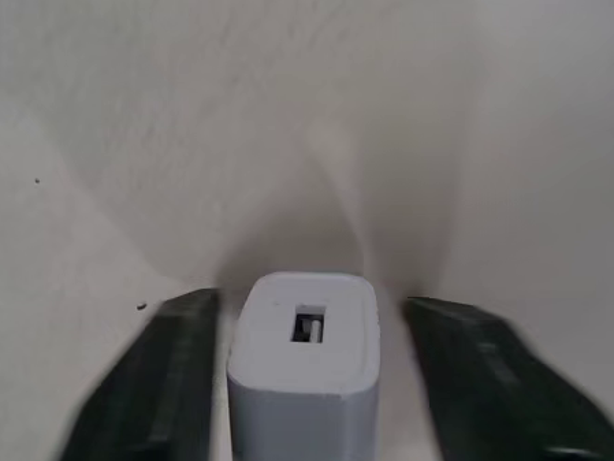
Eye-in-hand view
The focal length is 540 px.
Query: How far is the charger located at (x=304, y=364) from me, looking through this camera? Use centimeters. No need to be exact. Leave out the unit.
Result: 8
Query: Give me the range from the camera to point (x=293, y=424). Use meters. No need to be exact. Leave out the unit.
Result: 0.08
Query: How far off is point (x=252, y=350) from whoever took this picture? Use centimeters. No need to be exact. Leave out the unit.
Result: 8
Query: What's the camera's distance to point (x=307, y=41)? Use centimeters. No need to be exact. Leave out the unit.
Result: 9
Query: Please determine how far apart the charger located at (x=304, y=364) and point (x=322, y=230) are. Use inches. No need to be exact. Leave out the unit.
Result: 1
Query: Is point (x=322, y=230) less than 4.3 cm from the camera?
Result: no
